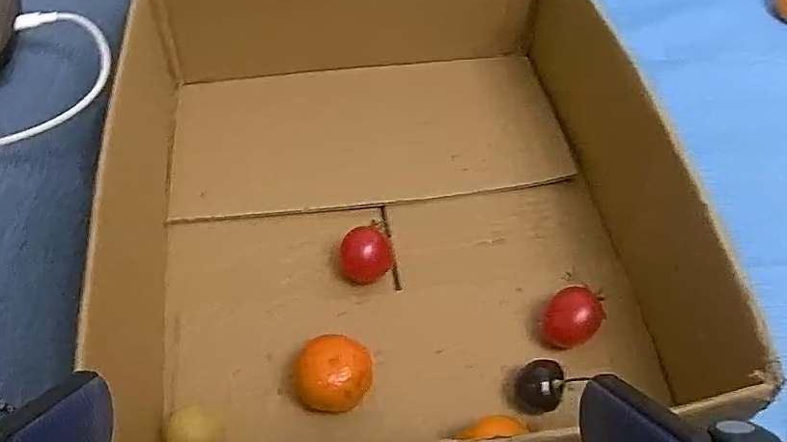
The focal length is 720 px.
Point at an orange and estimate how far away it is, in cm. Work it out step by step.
Location: (334, 370)
Endpoints: (294, 373), (372, 373)
Apparent size = 372 - 294 = 78 px
True size ≈ 3.8 cm
Distance = focal length · true size / apparent size = 720 · 3.8 / 78 = 35.1 cm
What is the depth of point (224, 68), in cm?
51.1
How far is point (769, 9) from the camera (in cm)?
60.1
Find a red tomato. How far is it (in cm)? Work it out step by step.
Location: (571, 317)
Endpoints: (553, 347), (589, 289)
Apparent size = √((589 - 553)² + (347 - 289)²) = 68 px
True size ≈ 3.5 cm
Distance = focal length · true size / apparent size = 720 · 3.5 / 68 = 37.1 cm
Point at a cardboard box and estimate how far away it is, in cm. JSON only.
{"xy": [453, 95], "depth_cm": 50.2}
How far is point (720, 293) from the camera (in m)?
0.289
